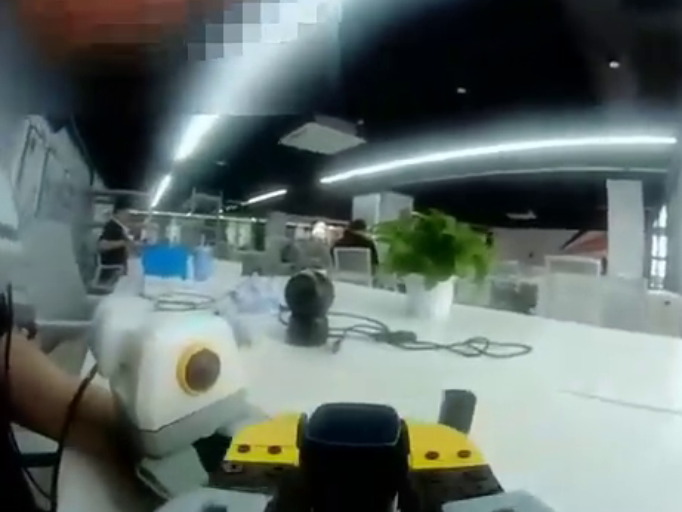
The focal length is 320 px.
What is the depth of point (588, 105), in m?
2.443
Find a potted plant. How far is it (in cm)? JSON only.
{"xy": [434, 250], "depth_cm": 85.2}
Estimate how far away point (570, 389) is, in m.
0.387
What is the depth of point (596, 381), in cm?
40.6
